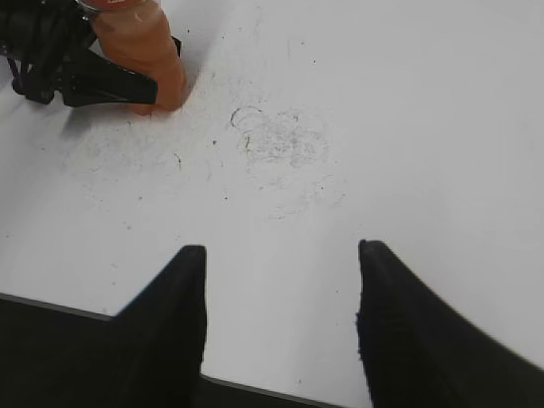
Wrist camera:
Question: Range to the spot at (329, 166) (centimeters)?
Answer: 39.5 cm

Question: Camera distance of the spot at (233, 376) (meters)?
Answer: 0.316 m

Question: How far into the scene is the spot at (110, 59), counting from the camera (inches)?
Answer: 14.8 in

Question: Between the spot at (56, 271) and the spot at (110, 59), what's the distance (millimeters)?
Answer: 163 mm

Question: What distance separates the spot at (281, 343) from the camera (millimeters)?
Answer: 324 mm

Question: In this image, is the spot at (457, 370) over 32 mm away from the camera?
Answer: Yes

